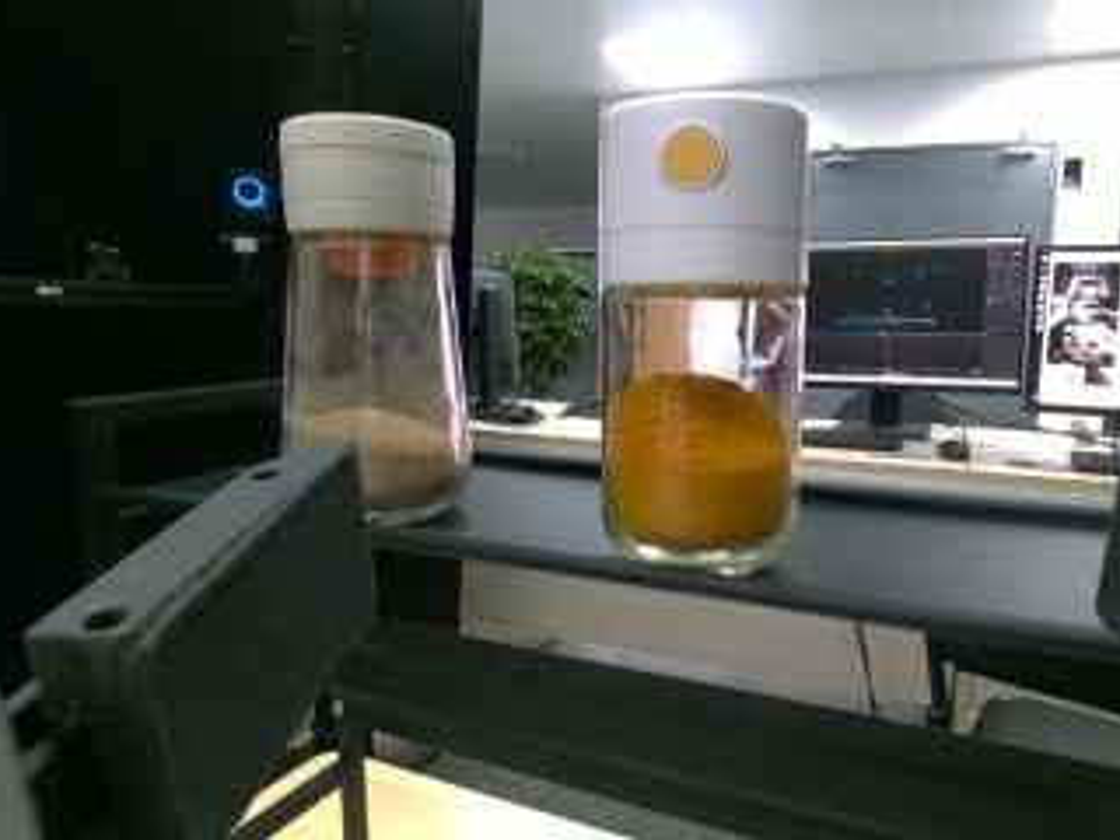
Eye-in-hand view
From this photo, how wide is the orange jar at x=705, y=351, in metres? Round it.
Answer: I'd put it at 0.06 m.
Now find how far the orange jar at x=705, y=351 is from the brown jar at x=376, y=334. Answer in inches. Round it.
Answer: The distance is about 5 in.
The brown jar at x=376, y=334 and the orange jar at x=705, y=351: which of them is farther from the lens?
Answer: The brown jar is further away.
